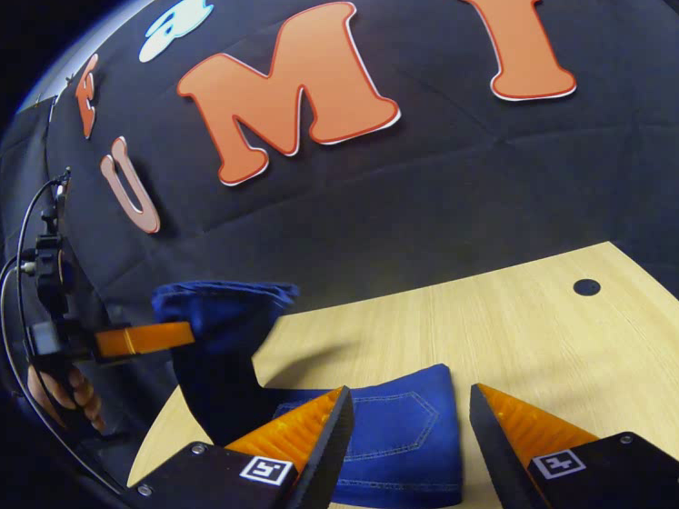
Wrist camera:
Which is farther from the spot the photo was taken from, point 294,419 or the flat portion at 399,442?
It would be the flat portion at 399,442.
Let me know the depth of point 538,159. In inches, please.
15.9 in.
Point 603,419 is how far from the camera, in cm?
The camera is 17.7 cm from point 603,419.
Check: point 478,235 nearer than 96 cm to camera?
yes
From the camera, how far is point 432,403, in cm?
29.9 cm or so.
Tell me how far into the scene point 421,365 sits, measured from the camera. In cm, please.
Depth: 41.2 cm.
